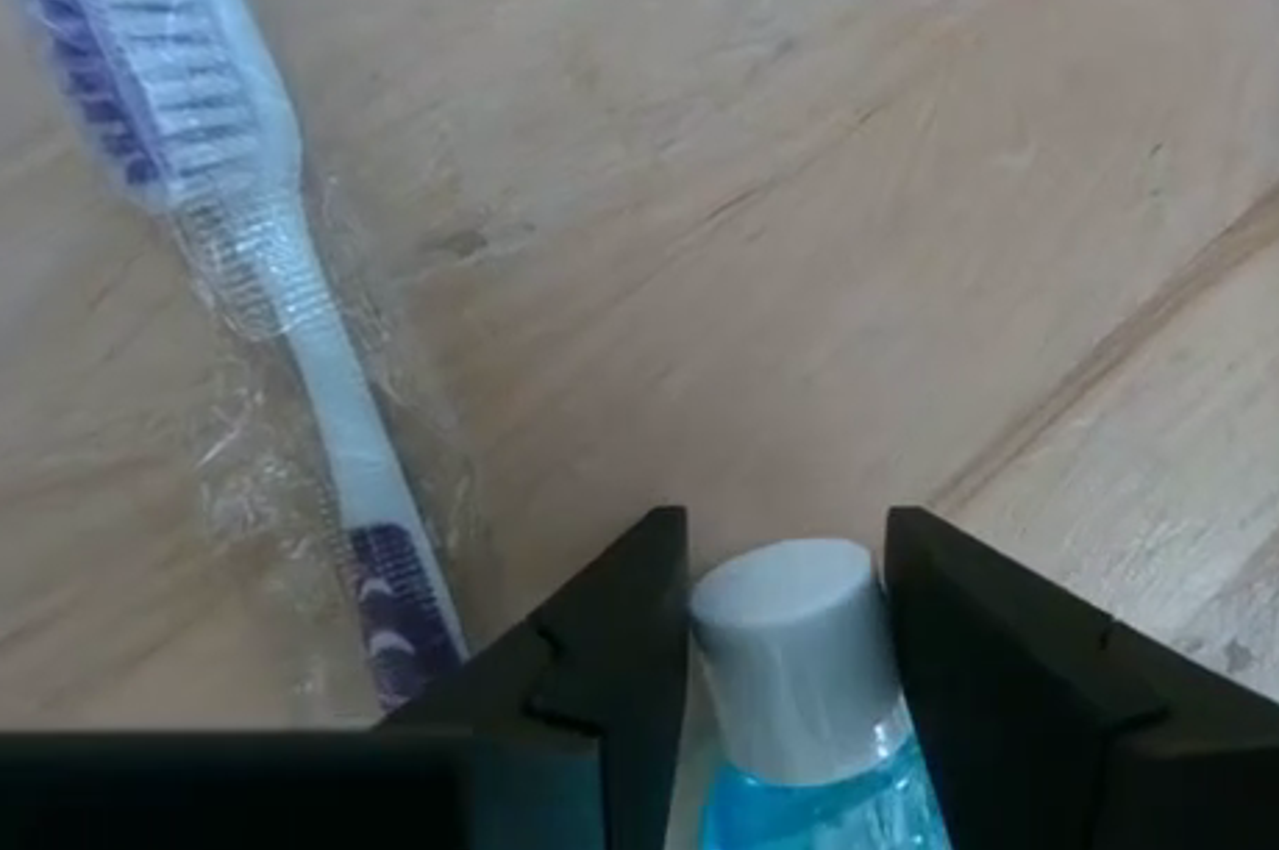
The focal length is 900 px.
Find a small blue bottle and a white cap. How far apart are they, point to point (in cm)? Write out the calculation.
Small blue bottle: at (818, 806), depth ~ 9.8 cm
White cap: at (788, 606), depth ~ 8.8 cm
Difference across the image ~ 2.5 cm
Depth difference = 9.8 - 8.8 = 1.0 cm
Straight-line distance = sqrt(difference across the image**2 + depth difference**2) = sqrt(2.5**2 + 1.0**2) = 2.7 cm
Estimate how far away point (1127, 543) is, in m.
0.124
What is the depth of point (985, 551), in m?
0.091
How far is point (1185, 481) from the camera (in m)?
0.126
